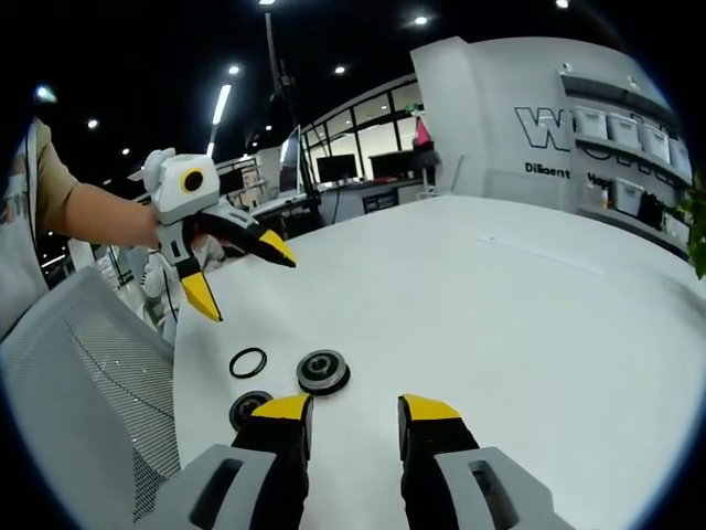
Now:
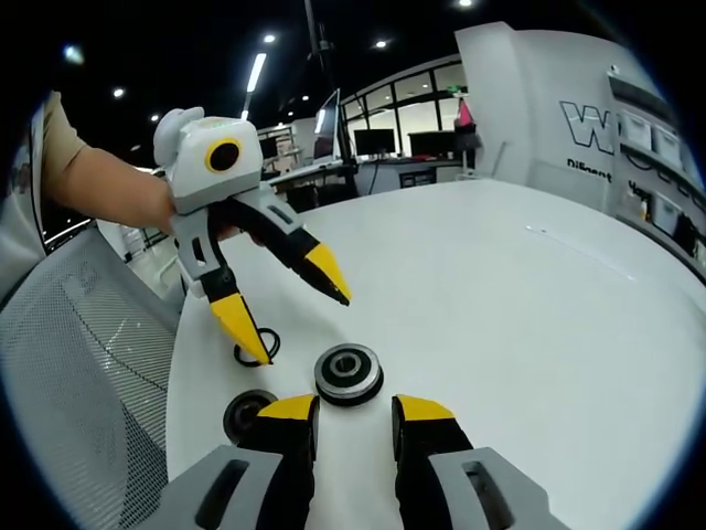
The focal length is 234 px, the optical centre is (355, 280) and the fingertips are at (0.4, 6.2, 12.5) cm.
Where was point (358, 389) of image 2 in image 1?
[330, 381]
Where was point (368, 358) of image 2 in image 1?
[336, 358]
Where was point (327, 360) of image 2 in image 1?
[305, 363]
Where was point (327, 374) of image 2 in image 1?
[306, 373]
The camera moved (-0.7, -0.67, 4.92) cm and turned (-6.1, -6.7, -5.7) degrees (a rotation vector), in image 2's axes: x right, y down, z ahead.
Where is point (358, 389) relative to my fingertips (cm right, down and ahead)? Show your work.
Match in image 1: (330, 381)
Lens distortion: small
Corrected for the turn = (330, 381) rotated by (6.1, 6.7, 5.7) degrees = (350, 351)
Disparity in y = 351 − 389 = -38 px
Pixels from centre = 351 − 280 = 71 px
Depth = (focal length × move down − pixels from centre × move ahead) ÷ disparity = (234 × (-0.67) − 71 × 4.92) ÷ (-38) = (-156.78 − 349.32) ÷ (-38) = -506.1 ÷ (-38) = 13.3 cm
Right of the camera ≈ 0.2 cm
Down from the camera ≈ 6.7 cm
From the fingertips = (right, down, depth) − fingertips = (0.2, 6.7, 13.3) − (0.4, 6.2, 12.5) = (-0.2, 0.5, 0.8) cm
Would the fingertips close on that exact spot? maybe
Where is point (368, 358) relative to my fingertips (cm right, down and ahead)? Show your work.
Match in image 1: (336, 358)
Lens distortion: small
Corrected for the turn = (336, 358) rotated by (6.1, 6.7, 5.7) degrees = (357, 330)
Disparity in y = 330 − 358 = -28 px
Pixels from centre = 330 − 280 = 50 px
Depth = (focal length × move down − pixels from centre × move ahead) ÷ disparity = (234 × (-0.67) − 50 × 4.92) ÷ (-28) = (-156.78 − 246) ÷ (-28) = -402.78 ÷ (-28) = 14.4 cm
Right of the camera ≈ 0.8 cm
Down from the camera ≈ 5.0 cm
From the fingertips = (right, down, depth) − fingertips = (0.8, 5.0, 14.4) − (0.4, 6.2, 12.5) = (0.4, -1.2, 1.9) cm
Would the fingertips close on that exact spot? no
